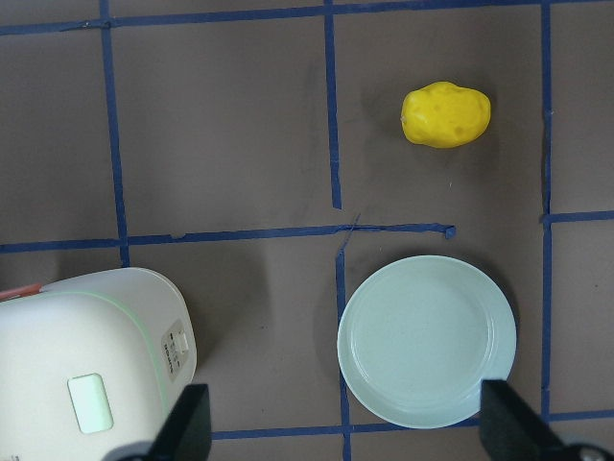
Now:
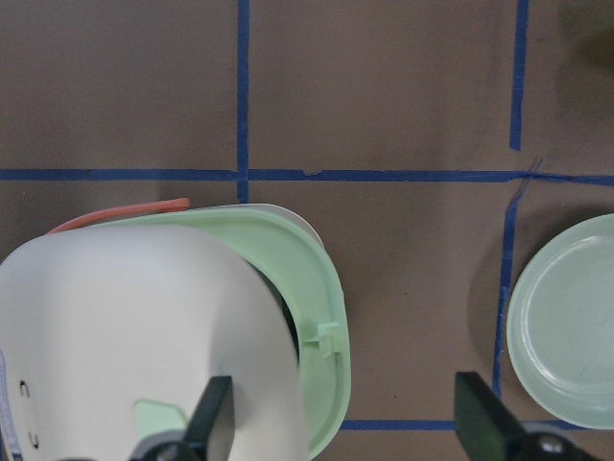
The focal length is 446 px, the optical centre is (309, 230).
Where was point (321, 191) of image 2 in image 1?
[187, 250]
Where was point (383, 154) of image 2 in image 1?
[233, 218]
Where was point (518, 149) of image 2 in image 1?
[340, 207]
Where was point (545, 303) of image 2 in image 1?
[371, 329]
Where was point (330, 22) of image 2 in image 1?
[181, 119]
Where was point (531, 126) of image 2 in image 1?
[348, 189]
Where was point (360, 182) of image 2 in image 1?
[217, 242]
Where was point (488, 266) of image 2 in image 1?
[325, 301]
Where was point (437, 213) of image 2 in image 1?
[281, 262]
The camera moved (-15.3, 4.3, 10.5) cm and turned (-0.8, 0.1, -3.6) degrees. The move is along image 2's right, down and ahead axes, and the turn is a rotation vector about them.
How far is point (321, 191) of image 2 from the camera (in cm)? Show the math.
In image 1: (187, 250)
Lens distortion: small
Corrected for the turn = (187, 250) rotated by (0.8, -0.1, 3.6) degrees = (185, 236)
Shift in x = 185 - 321 = -136 px
Pixels from centre = 185 - 309 = -124 px
Depth = (focal length * move right - pixels from centre * move ahead) / shift = (446 * (-15.3) - (-124) * 10.5) / (-136) = (-6823.8 - (-1302)) / (-136) = -5521.8 / (-136) = 40.6 cm
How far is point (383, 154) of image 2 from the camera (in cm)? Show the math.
In image 1: (233, 218)
Lens distortion: small
Corrected for the turn = (233, 218) rotated by (0.8, -0.1, 3.6) degrees = (233, 207)
Shift in x = 233 - 383 = -150 px
Pixels from centre = 233 - 309 = -76 px
Depth = (focal length * move right - pixels from centre * move ahead) / shift = (446 * (-15.3) - (-76) * 10.5) / (-150) = (-6823.8 - (-798)) / (-150) = -6025.8 / (-150) = 40.2 cm
